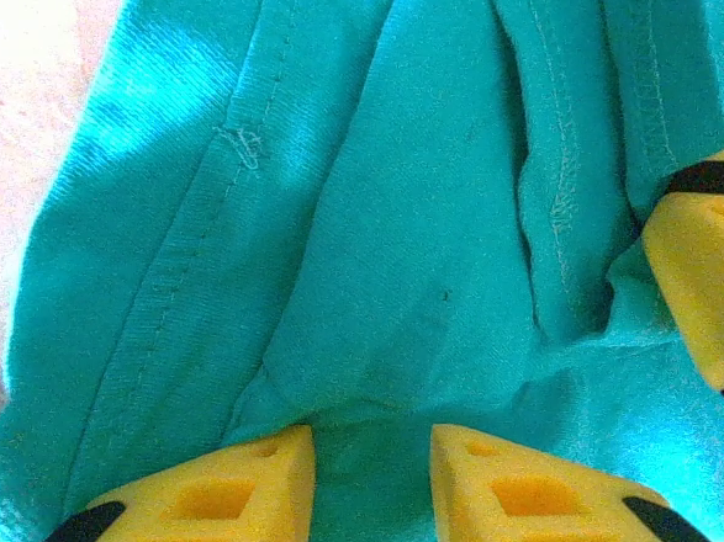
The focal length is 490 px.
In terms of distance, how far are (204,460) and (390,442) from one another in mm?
36

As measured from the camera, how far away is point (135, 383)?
2.79 inches

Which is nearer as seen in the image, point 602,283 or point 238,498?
point 238,498

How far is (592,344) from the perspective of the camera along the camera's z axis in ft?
0.361

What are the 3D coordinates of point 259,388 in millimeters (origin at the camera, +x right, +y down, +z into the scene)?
(-17, 19, 79)

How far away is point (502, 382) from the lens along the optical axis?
0.100 meters

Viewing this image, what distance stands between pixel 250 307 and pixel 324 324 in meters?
0.012

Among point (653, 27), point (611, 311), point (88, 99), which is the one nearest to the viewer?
point (88, 99)

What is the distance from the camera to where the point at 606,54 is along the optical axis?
0.316 ft

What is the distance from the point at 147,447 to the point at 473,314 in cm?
6.0

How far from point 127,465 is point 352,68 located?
0.070m

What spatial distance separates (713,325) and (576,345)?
27mm

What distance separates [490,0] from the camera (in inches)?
3.23

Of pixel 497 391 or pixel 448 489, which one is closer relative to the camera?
pixel 448 489

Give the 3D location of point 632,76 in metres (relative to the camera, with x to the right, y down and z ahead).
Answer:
(0.053, -0.038, 0.093)

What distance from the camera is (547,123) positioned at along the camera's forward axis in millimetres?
92

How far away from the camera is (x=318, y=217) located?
0.075m

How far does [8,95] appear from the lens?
6.1cm

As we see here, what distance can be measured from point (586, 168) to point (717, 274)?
3.2 centimetres

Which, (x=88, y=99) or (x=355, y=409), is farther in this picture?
(x=355, y=409)

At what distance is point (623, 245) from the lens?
0.113 metres

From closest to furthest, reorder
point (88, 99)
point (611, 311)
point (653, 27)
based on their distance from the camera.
point (88, 99) → point (653, 27) → point (611, 311)

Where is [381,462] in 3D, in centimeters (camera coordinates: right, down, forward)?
(0.4, 3.7, 9.5)
